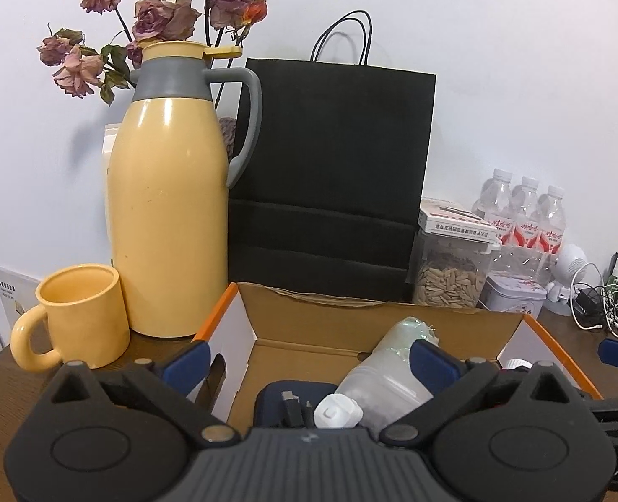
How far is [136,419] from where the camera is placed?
0.182 ft

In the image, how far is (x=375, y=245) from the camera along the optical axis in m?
0.413

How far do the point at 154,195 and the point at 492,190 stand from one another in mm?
495

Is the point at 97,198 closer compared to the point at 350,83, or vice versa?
the point at 350,83

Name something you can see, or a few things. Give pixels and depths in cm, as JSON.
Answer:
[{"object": "open brown cardboard box", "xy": [367, 316], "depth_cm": 30.5}]

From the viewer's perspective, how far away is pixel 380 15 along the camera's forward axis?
0.406 m

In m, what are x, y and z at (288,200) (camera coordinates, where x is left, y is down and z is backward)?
(0.028, -0.068, -0.415)

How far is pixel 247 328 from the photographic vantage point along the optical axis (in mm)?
307

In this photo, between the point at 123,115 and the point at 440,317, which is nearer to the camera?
the point at 440,317

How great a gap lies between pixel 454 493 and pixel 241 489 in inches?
1.46

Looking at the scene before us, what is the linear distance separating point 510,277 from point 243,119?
18.72 inches

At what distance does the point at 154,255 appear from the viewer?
0.931 feet

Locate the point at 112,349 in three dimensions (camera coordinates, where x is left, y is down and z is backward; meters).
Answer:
(0.198, 0.097, -0.258)

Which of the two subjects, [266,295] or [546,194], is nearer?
[266,295]

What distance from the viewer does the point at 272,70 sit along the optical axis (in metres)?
0.372

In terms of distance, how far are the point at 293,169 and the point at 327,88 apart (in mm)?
118

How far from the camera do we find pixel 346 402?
0.571ft

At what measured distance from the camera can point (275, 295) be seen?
30.5cm
